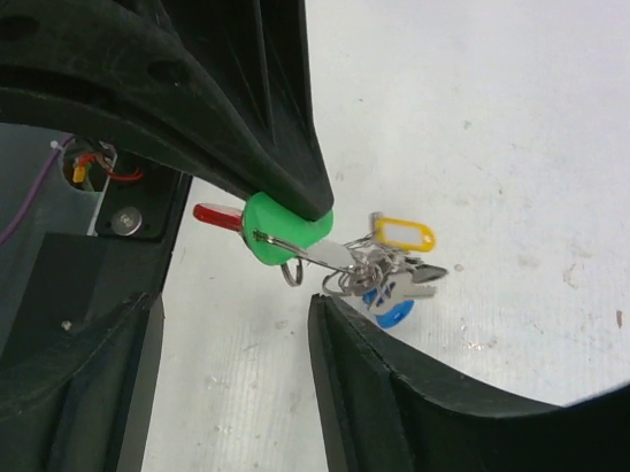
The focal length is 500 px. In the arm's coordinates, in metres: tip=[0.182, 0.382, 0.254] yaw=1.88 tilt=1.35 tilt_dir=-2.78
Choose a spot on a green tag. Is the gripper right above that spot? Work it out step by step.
Green tag: pixel (283, 231)
Where the gripper would land: (310, 421)
Gap right in the picture ≈ 0.017 m, after correcting for the viewing angle (in raw pixels, the point is left of the landing spot)
Gap up in the picture ≈ 0.020 m
Picture right, in the arm's axes = (cos(yaw), sin(yaw)) = (cos(1.88), sin(1.88)) = (-0.304, 0.953)
Picture up, in the arm's axes = (-sin(yaw), cos(yaw)) = (-0.953, -0.304)
Move = gap right · picture right + gap up · picture up = 0.017 · (-0.304, 0.953) + 0.020 · (-0.953, -0.304) = (-0.024, 0.010) m
New position = tip + move = (0.182, 0.382) + (-0.024, 0.010) = (0.158, 0.392) m
Length of the move = √((-0.024)² + 0.010²) = 0.026 m
Lined up (within 0.02 m)? 0.026 ≥ 0.02, so no
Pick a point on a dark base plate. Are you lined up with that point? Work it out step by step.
Dark base plate: pixel (47, 281)
Where the gripper would land: (310, 421)
Gap right in the picture ≈ -0.237 m
Gap up in the picture ≈ 0.130 m
Picture right, in the arm's axes = (cos(yaw), sin(yaw)) = (cos(1.88), sin(1.88)) = (-0.304, 0.953)
Picture up, in the arm's axes = (-sin(yaw), cos(yaw)) = (-0.953, -0.304)
Move = gap right · picture right + gap up · picture up = -0.237 · (-0.304, 0.953) + 0.130 · (-0.953, -0.304) = (-0.052, -0.265) m
New position = tip + move = (0.182, 0.382) + (-0.052, -0.265) = (0.130, 0.117) m
Length of the move = √((-0.052)² + (-0.265)²) = 0.270 m
Lined up (within 0.02 m)? 0.270 ≥ 0.02, so no
